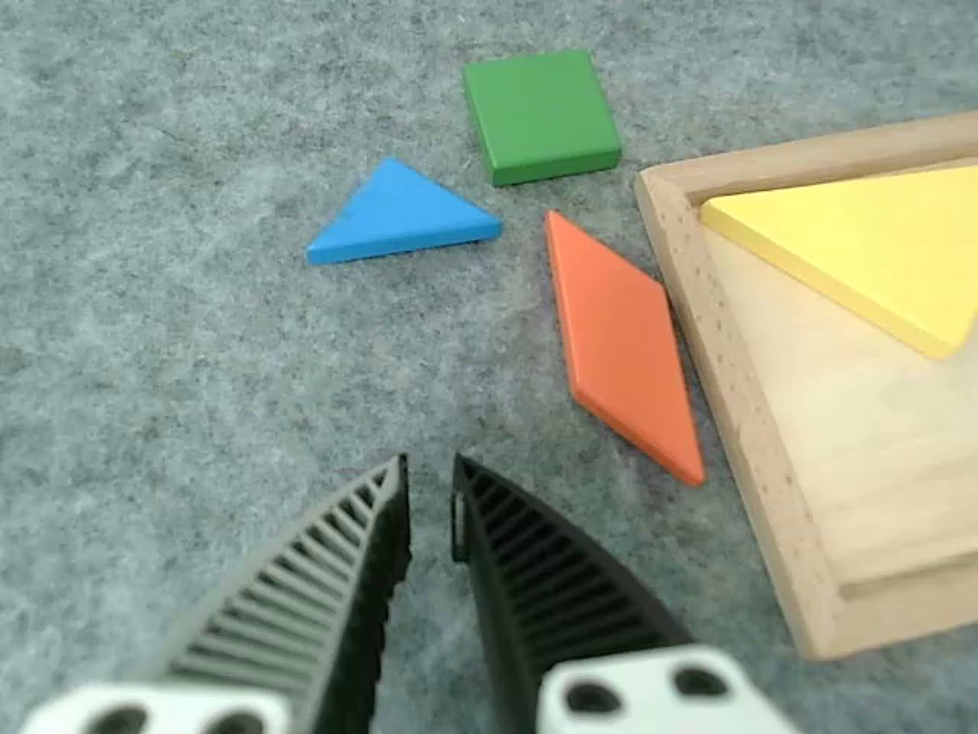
distance from the blue triangle near (399,213) to the green square near (544,123) is roughly 0.045 metres
The estimated width of the green square is 0.033 metres.
